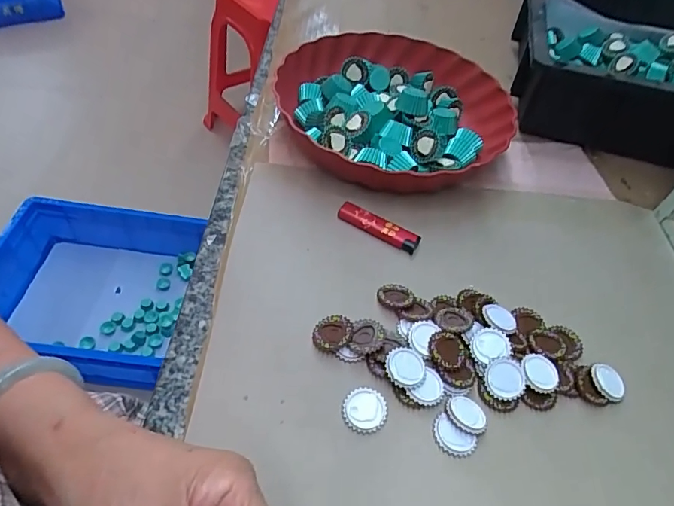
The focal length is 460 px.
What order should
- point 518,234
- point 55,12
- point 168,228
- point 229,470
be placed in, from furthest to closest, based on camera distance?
point 55,12
point 168,228
point 518,234
point 229,470

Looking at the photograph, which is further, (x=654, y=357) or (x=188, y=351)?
(x=654, y=357)

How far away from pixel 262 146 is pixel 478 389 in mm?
314

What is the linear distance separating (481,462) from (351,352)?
0.107m

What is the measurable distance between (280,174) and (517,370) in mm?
277

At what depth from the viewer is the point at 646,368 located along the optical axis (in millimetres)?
462

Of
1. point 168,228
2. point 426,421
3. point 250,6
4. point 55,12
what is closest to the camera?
point 426,421

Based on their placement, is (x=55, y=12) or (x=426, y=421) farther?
(x=55, y=12)

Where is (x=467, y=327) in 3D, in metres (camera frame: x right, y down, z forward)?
(0.098, 0.056, 0.347)

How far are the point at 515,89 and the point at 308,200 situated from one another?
33.0cm

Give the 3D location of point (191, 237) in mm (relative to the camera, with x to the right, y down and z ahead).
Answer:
(-387, -41, 1235)

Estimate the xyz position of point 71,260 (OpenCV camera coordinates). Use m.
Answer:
(-0.744, 0.022, 1.300)

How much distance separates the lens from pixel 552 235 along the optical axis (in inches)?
17.30

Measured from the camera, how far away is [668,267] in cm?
46.4

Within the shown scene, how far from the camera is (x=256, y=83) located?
1.844 ft

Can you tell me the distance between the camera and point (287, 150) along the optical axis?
0.478 metres

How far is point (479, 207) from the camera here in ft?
1.498

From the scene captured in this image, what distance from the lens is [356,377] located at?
31.4cm

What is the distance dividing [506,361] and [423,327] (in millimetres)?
62

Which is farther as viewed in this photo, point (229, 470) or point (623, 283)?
point (623, 283)

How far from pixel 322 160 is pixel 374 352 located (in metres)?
0.198

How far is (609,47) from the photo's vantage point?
0.620m

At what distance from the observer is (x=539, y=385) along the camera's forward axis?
0.326 m
